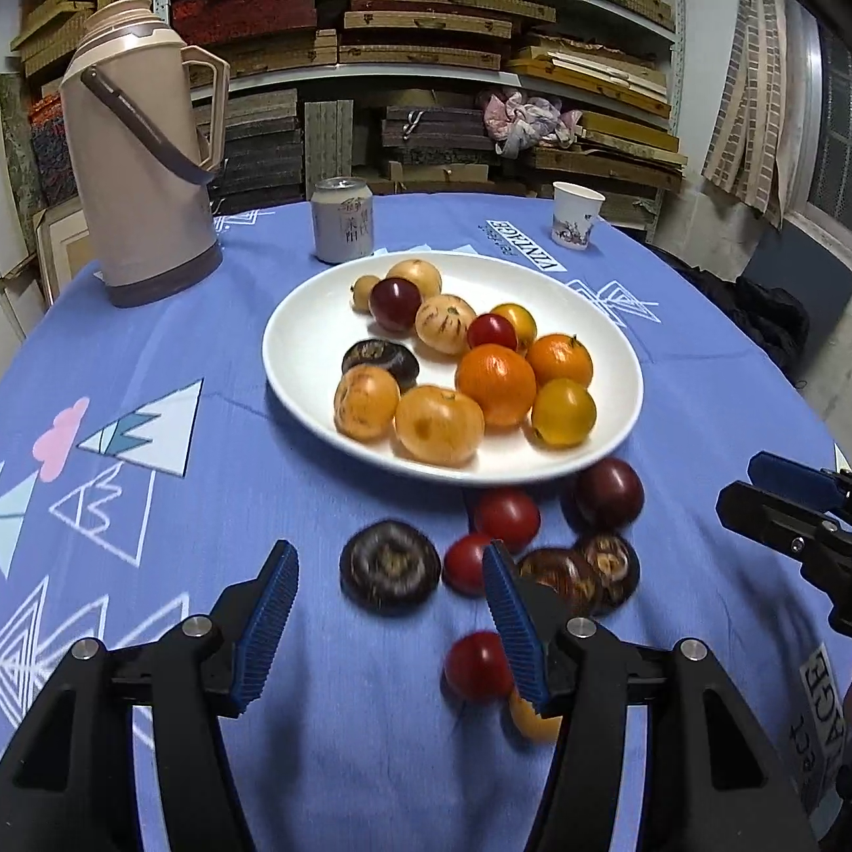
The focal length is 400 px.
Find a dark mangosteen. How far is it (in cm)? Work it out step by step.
Location: (390, 575)
Edges: (350, 538), (428, 597)
Apparent size = √((428 - 350)² + (597 - 538)²) = 98 px
Actual size ≈ 4.2 cm
Distance = focal length · actual size / apparent size = 400 · 4.2 / 98 = 17.1 cm
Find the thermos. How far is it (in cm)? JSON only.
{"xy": [141, 164], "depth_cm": 26.7}
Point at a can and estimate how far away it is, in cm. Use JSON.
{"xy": [342, 220], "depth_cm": 36.1}
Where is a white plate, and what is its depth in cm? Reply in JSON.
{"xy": [298, 341], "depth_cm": 27.1}
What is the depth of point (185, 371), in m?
0.29
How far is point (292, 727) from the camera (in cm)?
13.4
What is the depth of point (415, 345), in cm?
28.8
